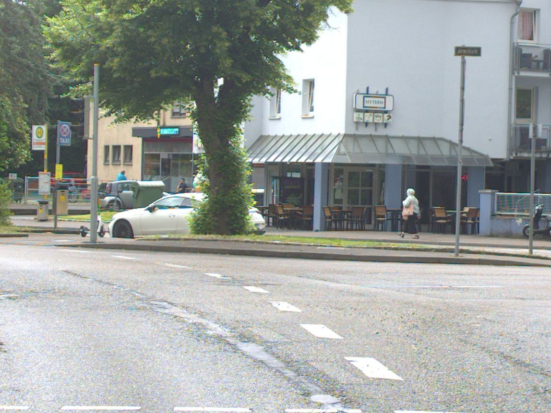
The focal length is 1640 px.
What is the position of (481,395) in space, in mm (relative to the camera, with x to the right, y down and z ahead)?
(1465, 1337, 11656)

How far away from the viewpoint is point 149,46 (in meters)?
37.6

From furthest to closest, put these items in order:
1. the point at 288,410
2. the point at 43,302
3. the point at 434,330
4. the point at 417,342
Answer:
the point at 43,302 > the point at 434,330 > the point at 417,342 > the point at 288,410

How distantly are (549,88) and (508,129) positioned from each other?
10.5ft

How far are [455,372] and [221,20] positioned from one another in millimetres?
24810

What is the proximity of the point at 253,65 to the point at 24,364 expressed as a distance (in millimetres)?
25943

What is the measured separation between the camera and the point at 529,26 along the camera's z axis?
57973 mm

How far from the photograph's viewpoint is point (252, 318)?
17.5 meters

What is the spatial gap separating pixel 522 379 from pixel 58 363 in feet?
11.9

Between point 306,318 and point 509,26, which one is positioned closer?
point 306,318

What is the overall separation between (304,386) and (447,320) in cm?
638

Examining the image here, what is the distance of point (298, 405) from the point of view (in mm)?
10819

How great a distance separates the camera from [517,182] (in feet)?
202

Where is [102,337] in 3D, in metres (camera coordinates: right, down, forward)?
(-1.59, 1.20, 15.20)

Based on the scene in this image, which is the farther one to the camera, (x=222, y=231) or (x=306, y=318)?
(x=222, y=231)

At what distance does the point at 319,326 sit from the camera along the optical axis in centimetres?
1667

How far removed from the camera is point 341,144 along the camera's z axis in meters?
56.5

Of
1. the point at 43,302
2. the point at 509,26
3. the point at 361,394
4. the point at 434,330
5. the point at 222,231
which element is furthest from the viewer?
the point at 509,26

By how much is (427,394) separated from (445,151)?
46.5m

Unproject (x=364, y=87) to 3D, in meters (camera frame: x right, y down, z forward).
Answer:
(3.03, -4.06, 56.39)

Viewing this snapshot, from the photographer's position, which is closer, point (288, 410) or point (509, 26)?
point (288, 410)

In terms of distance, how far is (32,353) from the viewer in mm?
13986

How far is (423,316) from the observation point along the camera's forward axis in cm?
1837
